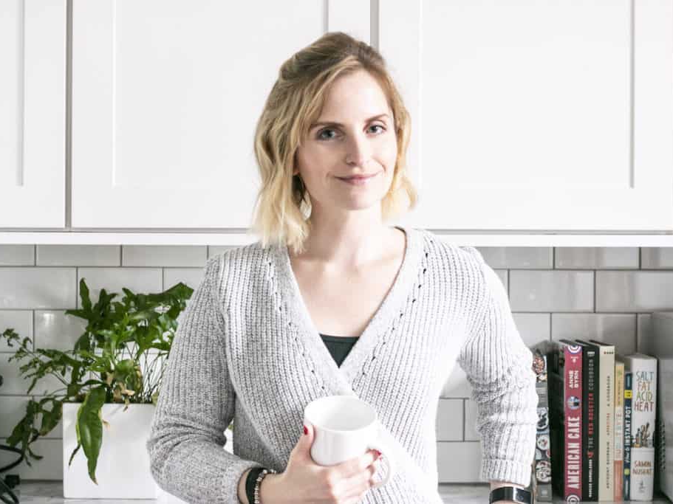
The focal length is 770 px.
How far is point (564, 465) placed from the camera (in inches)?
67.3

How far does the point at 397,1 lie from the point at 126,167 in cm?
61

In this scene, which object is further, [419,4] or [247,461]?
[419,4]

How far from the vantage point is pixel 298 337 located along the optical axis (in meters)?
1.03

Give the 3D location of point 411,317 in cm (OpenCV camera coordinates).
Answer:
(10, 9, 105)

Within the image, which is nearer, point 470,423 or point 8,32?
point 8,32

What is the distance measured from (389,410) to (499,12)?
85 centimetres

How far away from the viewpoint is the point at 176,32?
4.85ft

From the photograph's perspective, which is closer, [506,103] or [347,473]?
[347,473]

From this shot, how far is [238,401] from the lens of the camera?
1.07 meters

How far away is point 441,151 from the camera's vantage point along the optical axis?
1486mm

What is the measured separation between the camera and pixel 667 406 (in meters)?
1.65

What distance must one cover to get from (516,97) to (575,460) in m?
0.81

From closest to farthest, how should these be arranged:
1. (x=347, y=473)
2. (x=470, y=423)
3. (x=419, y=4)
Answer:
1. (x=347, y=473)
2. (x=419, y=4)
3. (x=470, y=423)

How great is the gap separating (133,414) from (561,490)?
96 centimetres

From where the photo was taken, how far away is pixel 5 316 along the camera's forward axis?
1.85 metres

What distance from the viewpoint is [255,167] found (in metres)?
1.48

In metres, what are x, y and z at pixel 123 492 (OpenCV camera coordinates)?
(-0.45, 0.51, 1.62)

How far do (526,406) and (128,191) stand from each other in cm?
84

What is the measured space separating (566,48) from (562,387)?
2.40 feet

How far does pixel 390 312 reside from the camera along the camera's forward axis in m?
1.05

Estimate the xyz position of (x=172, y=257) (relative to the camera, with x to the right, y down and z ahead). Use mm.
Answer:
(-395, 14, 1847)

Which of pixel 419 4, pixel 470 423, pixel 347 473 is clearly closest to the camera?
pixel 347 473
